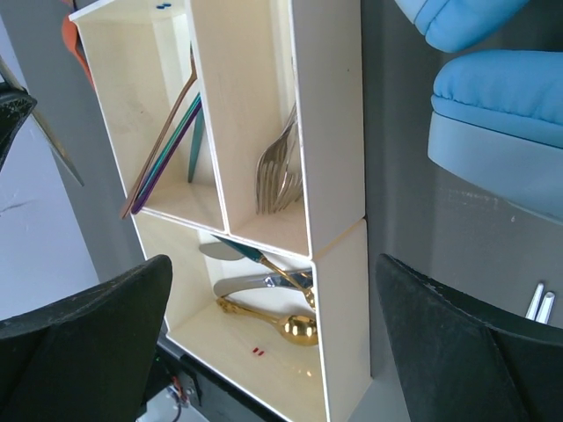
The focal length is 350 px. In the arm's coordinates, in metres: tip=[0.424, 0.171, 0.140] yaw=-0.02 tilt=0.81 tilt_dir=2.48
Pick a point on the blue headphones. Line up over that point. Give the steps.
Blue headphones: at (495, 136)
Where the gripper would land: (388, 188)
Error right in the picture ≈ 0.066 m
Error up in the picture ≈ 0.058 m
Picture right, in the arm's axes = (cos(yaw), sin(yaw)) = (cos(-0.02), sin(-0.02)) = (1.000, -0.020)
Picture up, in the arm's axes = (-sin(yaw), cos(yaw)) = (0.020, 1.000)
Move = error right * picture right + error up * picture up = 0.066 * (1.000, -0.020) + 0.058 * (0.020, 1.000) = (0.067, 0.057) m
New position = tip + move = (0.424, 0.171) + (0.067, 0.057) = (0.491, 0.228) m
Distance to move = sqrt(0.067^2 + 0.057^2) = 0.088 m
Lined up before moving (within 0.02 m)? 0.088 >= 0.02, so no
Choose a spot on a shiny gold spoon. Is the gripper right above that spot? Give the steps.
Shiny gold spoon: at (297, 329)
Where the gripper would land: (388, 188)
Error right in the picture ≈ -0.065 m
Error up in the picture ≈ -0.156 m
Picture right, in the arm's axes = (cos(yaw), sin(yaw)) = (cos(-0.02), sin(-0.02)) = (1.000, -0.020)
Picture up, in the arm's axes = (-sin(yaw), cos(yaw)) = (0.020, 1.000)
Move = error right * picture right + error up * picture up = -0.065 * (1.000, -0.020) + (-0.156) * (0.020, 1.000) = (-0.068, -0.155) m
New position = tip + move = (0.424, 0.171) + (-0.068, -0.155) = (0.356, 0.016) m
Distance to move = sqrt((-0.068)^2 + (-0.155)^2) = 0.169 m
Lined up (within 0.02 m)? 0.169 >= 0.02, so no
